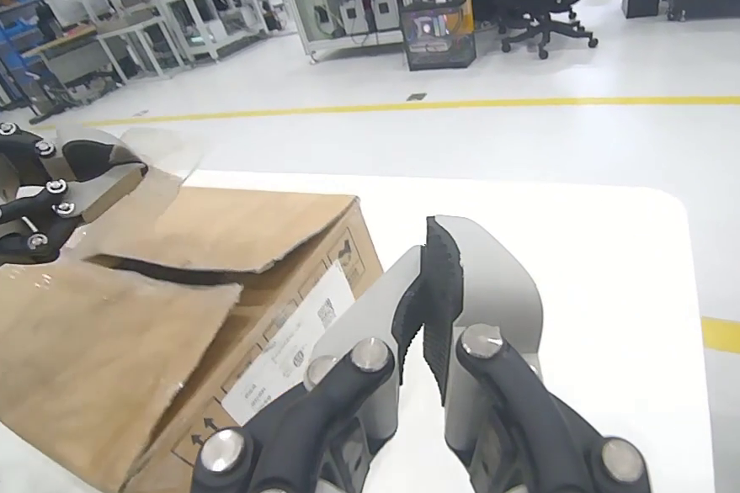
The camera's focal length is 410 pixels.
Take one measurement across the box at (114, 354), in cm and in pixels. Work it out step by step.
Actual span ≈ 23.1 cm
Opposite edges: (39, 449), (245, 191)
Apparent span = √((245 - 39)² + (449 - 191)²) = 330 px
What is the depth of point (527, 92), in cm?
230.7
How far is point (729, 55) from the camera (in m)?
2.203
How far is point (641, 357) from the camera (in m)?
0.350
